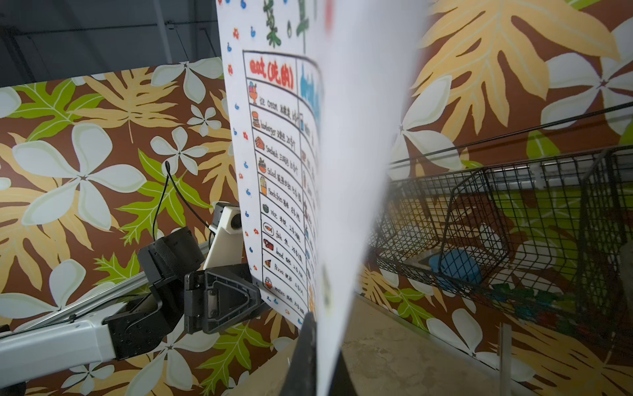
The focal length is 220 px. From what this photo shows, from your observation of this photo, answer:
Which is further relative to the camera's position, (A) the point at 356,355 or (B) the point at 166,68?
(B) the point at 166,68

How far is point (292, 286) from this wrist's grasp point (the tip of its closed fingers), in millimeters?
129

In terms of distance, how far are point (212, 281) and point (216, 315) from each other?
3.6 centimetres

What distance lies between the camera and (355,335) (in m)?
0.683

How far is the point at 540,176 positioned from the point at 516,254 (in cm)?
14.7

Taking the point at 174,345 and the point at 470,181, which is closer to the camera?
the point at 470,181

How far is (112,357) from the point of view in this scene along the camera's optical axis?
0.996 ft

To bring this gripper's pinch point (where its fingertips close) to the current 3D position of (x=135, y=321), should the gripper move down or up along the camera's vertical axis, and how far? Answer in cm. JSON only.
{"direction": "down", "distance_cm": 10.9}

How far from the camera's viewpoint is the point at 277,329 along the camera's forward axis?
0.808m

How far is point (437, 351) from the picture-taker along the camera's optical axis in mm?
534

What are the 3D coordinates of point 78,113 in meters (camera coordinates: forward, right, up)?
(0.587, -0.629, 0.207)

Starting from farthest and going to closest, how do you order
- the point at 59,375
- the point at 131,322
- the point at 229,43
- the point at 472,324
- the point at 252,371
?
the point at 252,371 > the point at 59,375 > the point at 472,324 > the point at 131,322 > the point at 229,43

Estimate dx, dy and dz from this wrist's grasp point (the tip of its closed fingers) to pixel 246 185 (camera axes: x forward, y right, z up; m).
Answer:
(0.118, -0.067, 0.061)

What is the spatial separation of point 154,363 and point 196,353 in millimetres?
109

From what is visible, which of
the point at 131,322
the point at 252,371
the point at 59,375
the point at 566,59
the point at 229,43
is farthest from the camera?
the point at 252,371

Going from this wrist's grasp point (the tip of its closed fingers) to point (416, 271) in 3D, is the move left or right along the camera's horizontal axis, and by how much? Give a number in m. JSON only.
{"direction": "right", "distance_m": 0.161}

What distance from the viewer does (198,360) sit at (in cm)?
69.2

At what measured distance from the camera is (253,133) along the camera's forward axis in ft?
0.577

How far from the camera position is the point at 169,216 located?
0.671m

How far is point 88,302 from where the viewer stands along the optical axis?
56.7 centimetres

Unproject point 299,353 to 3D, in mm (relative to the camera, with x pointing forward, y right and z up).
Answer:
(71, -5, -47)

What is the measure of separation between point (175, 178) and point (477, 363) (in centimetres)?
90.3

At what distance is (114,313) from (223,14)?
0.393m

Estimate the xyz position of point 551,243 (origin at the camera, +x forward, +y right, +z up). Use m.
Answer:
(0.309, 0.331, -0.059)

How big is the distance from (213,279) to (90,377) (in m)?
0.663

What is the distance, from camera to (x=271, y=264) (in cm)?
23.2

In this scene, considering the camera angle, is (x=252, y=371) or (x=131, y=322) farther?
(x=252, y=371)
